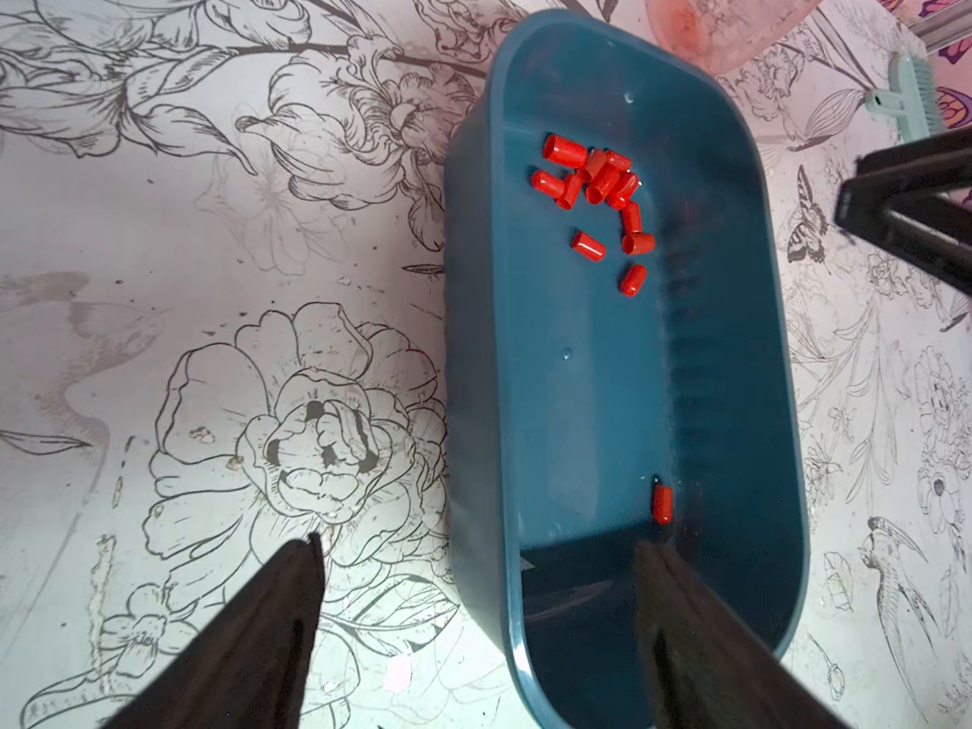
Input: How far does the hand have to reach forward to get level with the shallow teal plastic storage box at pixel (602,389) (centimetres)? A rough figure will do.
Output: 14 cm from the fingertips.
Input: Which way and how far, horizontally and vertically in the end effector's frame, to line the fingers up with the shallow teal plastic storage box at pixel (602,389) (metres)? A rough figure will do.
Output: Go 0.06 m right and 0.06 m down.
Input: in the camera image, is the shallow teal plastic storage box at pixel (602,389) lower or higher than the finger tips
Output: The shallow teal plastic storage box at pixel (602,389) is higher in the camera image.
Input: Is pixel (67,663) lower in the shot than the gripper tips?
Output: Yes.
